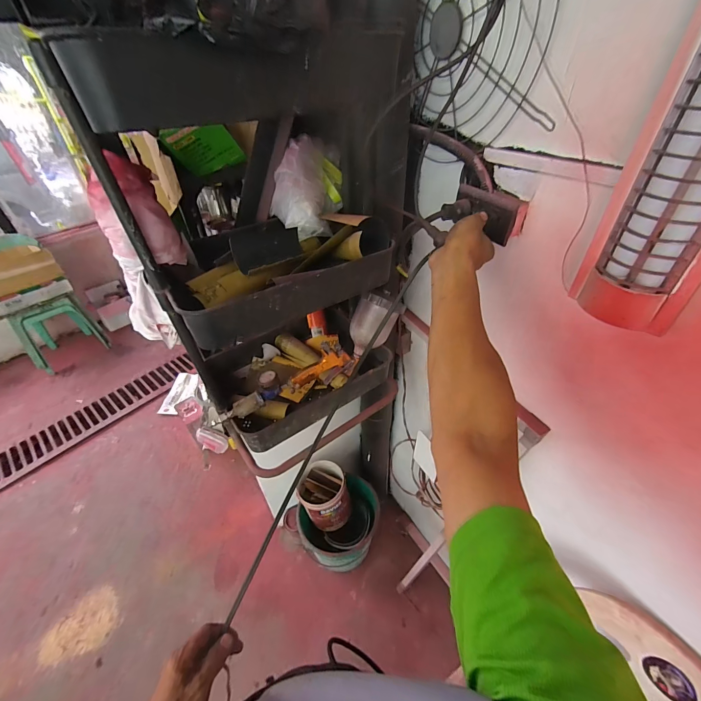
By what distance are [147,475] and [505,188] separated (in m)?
1.898

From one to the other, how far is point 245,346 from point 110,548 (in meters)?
1.273

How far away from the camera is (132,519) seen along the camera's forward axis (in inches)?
59.62

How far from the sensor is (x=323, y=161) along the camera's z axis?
66.2 cm

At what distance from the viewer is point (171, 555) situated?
139.7cm

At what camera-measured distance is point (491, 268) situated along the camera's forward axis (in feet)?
2.065

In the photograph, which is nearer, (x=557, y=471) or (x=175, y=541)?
(x=557, y=471)

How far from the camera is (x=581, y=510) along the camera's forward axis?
0.670 metres

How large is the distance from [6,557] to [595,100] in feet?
7.491

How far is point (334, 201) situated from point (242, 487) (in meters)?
1.396

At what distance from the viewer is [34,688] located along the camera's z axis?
3.606 ft

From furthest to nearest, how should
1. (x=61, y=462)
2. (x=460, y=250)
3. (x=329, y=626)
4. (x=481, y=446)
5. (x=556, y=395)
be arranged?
(x=61, y=462)
(x=329, y=626)
(x=556, y=395)
(x=460, y=250)
(x=481, y=446)

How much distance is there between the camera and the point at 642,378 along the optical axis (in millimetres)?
494

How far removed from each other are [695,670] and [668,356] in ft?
1.905

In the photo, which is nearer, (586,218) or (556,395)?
(586,218)

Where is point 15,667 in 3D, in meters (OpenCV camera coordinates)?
(-1.169, 1.107, 1.155)

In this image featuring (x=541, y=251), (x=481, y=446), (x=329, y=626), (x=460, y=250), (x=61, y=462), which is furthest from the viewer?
(x=61, y=462)

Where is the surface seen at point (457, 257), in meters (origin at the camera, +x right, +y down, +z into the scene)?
(0.138, -0.120, 0.426)

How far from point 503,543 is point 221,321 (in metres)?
0.430

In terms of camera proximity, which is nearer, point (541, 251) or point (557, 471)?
point (541, 251)

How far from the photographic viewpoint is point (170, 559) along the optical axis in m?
1.387

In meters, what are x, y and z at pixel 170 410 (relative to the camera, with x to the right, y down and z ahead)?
(-1.028, 0.342, 1.885)

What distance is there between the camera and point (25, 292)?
1.945 meters
